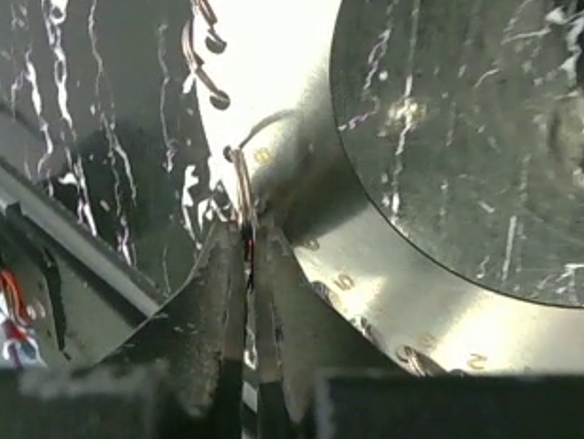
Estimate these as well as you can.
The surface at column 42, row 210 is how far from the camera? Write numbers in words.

Forty-five centimetres

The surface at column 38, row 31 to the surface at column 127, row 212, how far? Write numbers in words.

Ten centimetres

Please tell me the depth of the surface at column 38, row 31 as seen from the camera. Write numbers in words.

Thirty-six centimetres

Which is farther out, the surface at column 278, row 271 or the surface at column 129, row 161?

The surface at column 129, row 161

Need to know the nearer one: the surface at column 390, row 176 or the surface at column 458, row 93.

The surface at column 458, row 93

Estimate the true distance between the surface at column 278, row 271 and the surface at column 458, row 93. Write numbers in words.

Ten centimetres

